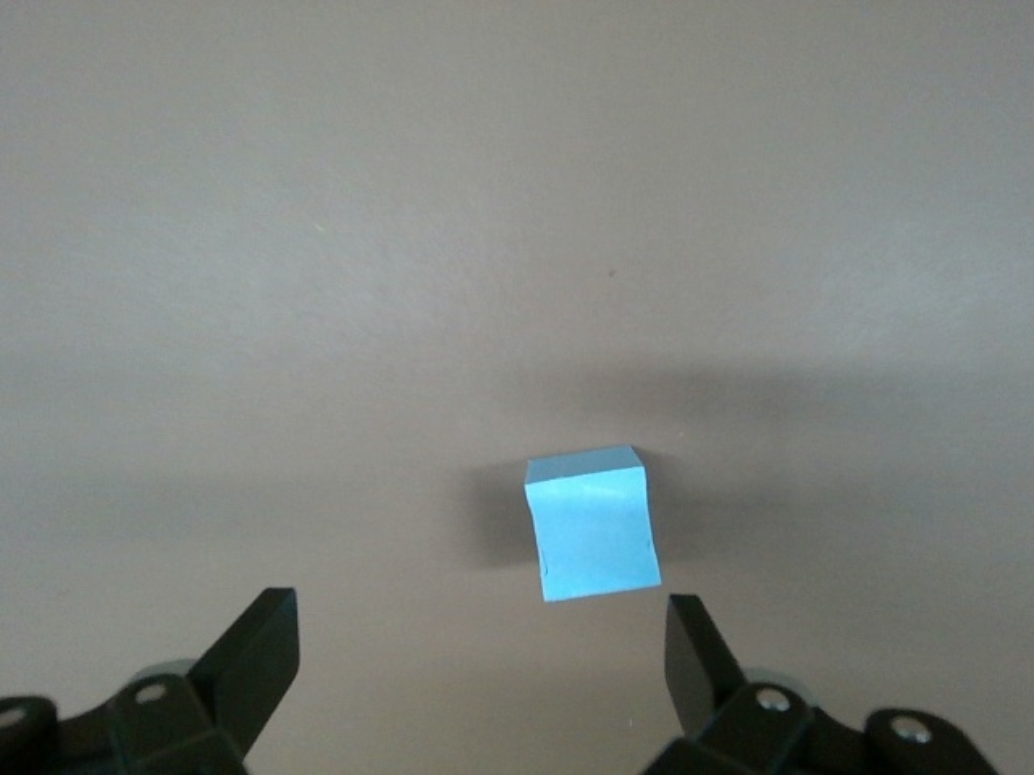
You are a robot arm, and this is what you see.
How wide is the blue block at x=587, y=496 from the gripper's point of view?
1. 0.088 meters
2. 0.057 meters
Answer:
2.
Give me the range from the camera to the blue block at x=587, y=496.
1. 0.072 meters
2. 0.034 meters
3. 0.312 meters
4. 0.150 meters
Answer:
3.
